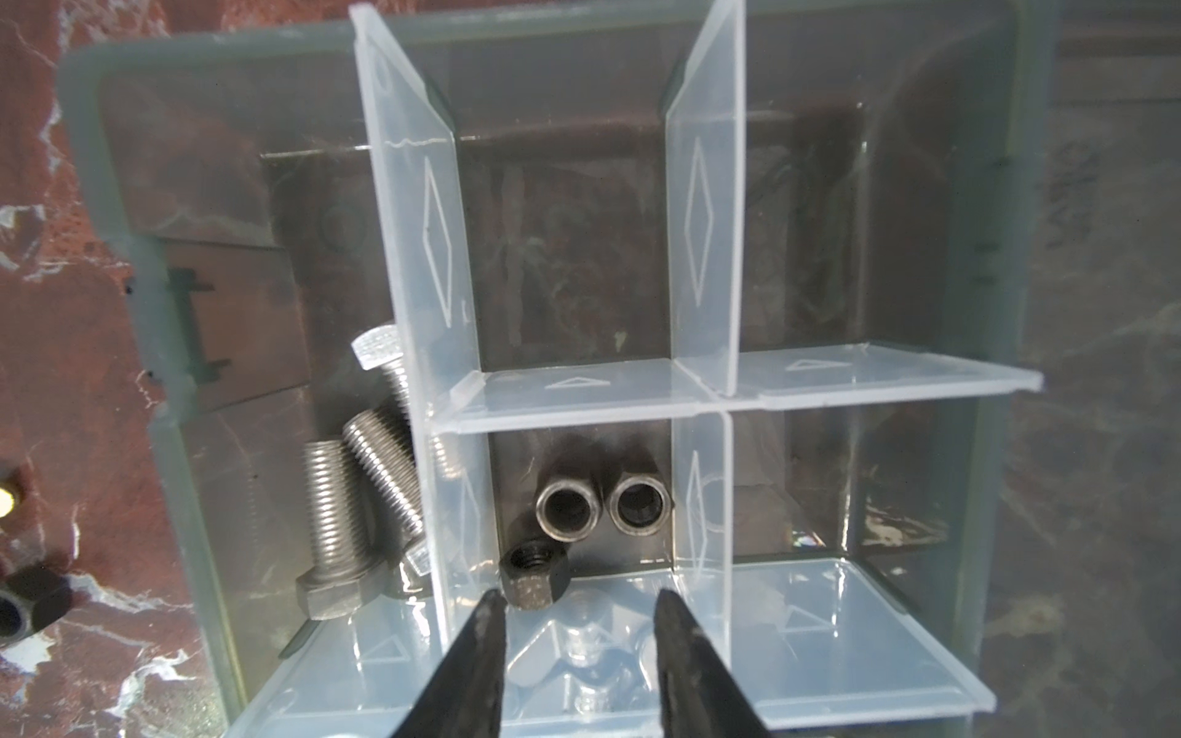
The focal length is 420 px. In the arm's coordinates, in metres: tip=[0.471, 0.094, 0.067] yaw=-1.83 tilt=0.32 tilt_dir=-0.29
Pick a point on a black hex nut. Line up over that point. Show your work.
Black hex nut: pixel (532, 575)
Going straight down, the gripper lands at: (580, 519)
Error right in the picture ≈ -0.016 m
Error up in the picture ≈ -0.016 m
Picture right, in the arm's axes = (cos(yaw), sin(yaw)) = (cos(-1.83), sin(-1.83)) = (-0.256, -0.967)
Picture up, in the arm's axes = (-sin(yaw), cos(yaw)) = (0.967, -0.256)
Move = error right × picture right + error up × picture up = -0.016 × (-0.256, -0.967) + (-0.016) × (0.967, -0.256) = (-0.011, 0.020) m
Goal = tip + move = (0.471, 0.094) + (-0.011, 0.020) = (0.460, 0.114) m
Length of the move = √((-0.011)² + 0.020²) = 0.023 m
Lined up before the move (within 0.02 m)? 0.023 ≥ 0.02, so no
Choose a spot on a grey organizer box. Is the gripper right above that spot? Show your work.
Grey organizer box: pixel (171, 448)
Going straight down, the gripper lands at: (580, 519)
Error right in the picture ≈ -0.097 m
Error up in the picture ≈ 0.032 m
Picture right, in the arm's axes = (cos(yaw), sin(yaw)) = (cos(-1.83), sin(-1.83)) = (-0.256, -0.967)
Picture up, in the arm's axes = (-sin(yaw), cos(yaw)) = (0.967, -0.256)
Move = error right × picture right + error up × picture up = -0.097 × (-0.256, -0.967) + 0.032 × (0.967, -0.256) = (0.056, 0.086) m
Goal = tip + move = (0.471, 0.094) + (0.056, 0.086) = (0.527, 0.180) m
Length of the move = √(0.056² + 0.086²) = 0.103 m
Lined up (within 0.02 m)? 0.103 ≥ 0.02, so no
